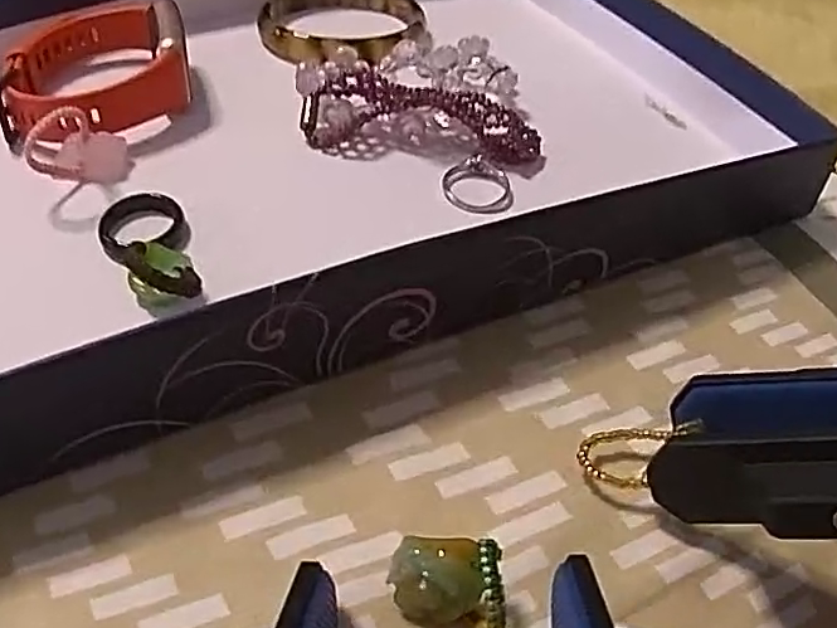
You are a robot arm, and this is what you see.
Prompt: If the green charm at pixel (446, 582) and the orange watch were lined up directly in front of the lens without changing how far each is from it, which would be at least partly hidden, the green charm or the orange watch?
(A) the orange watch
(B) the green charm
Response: (A) the orange watch

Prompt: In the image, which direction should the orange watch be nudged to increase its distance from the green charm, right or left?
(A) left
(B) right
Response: (A) left

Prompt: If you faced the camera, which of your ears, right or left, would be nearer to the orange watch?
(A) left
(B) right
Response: (B) right

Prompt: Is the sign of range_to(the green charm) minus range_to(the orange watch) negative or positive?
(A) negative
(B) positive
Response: (A) negative

